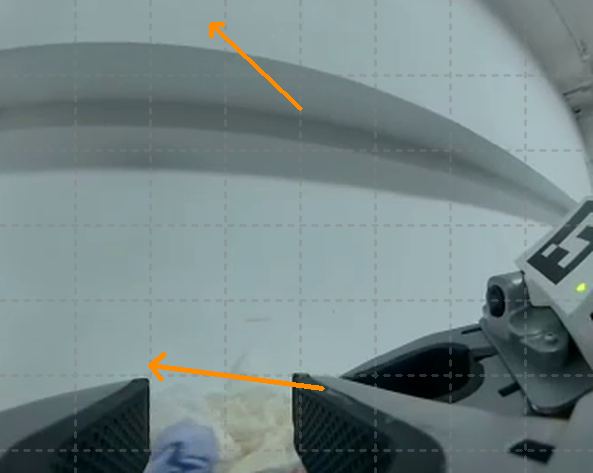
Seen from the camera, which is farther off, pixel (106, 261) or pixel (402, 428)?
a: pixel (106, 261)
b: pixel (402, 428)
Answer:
a
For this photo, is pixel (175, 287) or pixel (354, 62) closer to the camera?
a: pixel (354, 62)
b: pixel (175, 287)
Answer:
b
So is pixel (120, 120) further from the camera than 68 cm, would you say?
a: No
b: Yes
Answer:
a
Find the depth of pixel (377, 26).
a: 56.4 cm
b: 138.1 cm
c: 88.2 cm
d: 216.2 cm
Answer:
a
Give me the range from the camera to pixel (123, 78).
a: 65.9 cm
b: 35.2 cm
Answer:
b
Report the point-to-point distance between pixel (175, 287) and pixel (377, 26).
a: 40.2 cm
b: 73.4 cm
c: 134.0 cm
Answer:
b
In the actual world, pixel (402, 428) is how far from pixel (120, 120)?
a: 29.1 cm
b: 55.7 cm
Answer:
b
